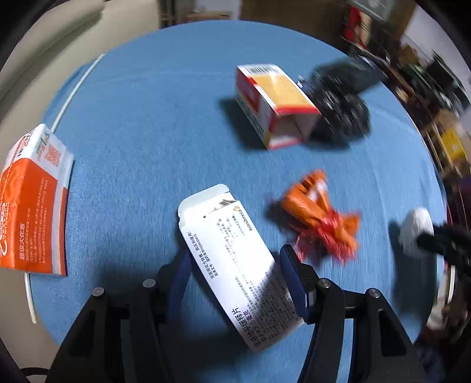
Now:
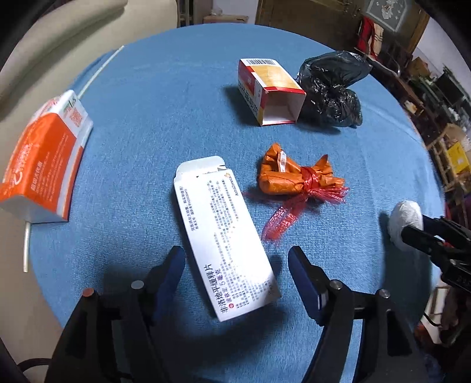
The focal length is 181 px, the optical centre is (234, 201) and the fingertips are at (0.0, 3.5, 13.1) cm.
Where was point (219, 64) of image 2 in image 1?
[211, 71]
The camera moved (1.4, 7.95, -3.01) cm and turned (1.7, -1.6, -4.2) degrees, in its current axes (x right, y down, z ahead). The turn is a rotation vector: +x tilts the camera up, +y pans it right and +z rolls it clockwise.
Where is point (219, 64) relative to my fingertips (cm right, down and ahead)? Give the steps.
Same point in image 1: (211, 71)
Lens distortion: too large to triangulate
Estimated depth ~ 19.7 cm
Right of the camera ~ -2.1 cm
Down from the camera ~ -18.9 cm
From the fingertips = (right, down, depth) - fingertips = (-2.1, -18.9, 19.7) - (0.0, 3.5, 13.1) = (-2.1, -22.4, 6.6) cm
Would closing now pinch that exact spot? no
